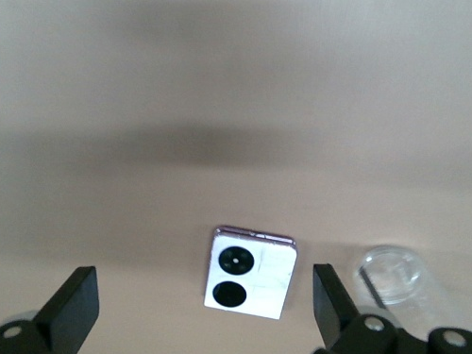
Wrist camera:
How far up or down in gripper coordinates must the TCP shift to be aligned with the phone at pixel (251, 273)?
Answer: You'd move 0.083 m down.
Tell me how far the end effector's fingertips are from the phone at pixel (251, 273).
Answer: 0.182 m in a straight line.
